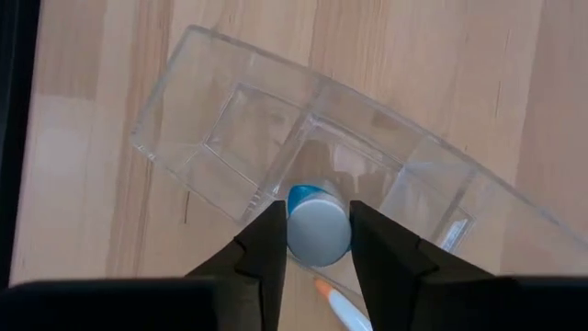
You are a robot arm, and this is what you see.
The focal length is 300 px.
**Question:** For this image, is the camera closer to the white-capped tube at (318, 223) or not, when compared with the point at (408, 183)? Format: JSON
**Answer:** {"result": true}

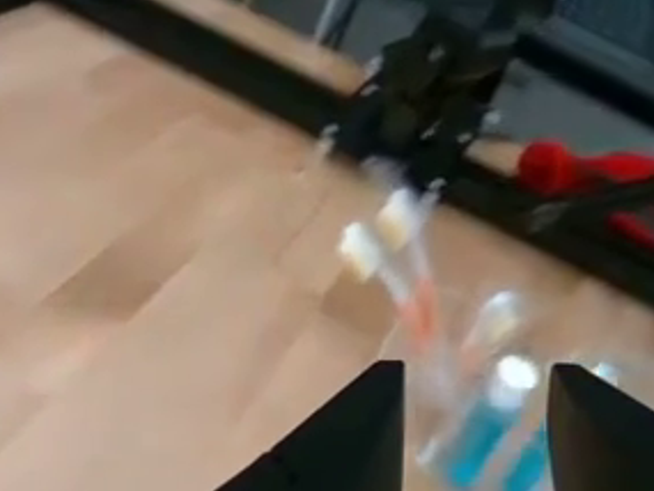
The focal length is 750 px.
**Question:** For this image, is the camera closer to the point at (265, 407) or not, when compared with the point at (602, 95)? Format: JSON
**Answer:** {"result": true}

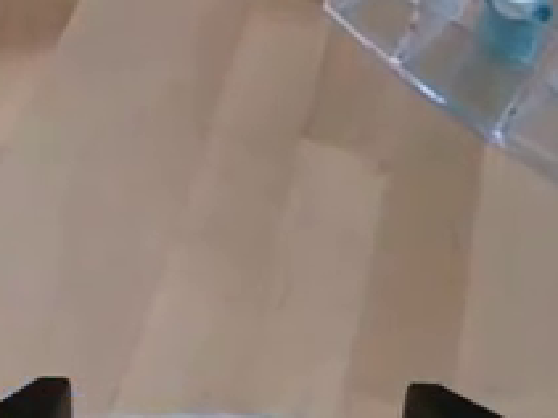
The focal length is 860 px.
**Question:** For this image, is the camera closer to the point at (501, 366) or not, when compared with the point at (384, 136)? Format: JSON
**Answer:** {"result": true}

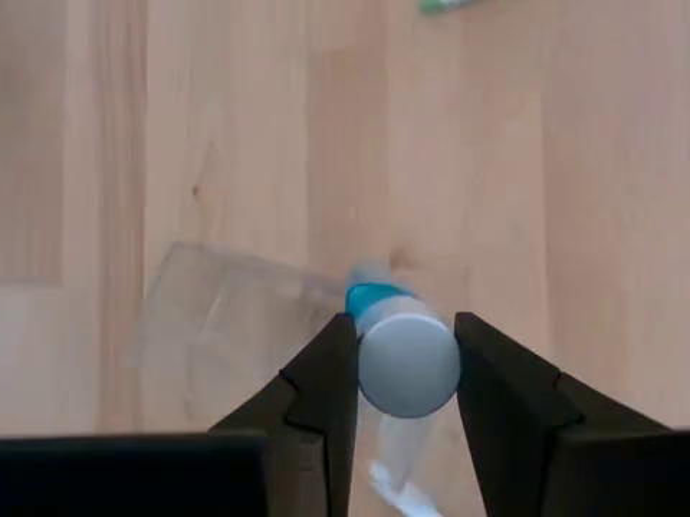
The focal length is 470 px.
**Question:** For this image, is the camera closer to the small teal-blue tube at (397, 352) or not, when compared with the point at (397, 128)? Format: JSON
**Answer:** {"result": true}

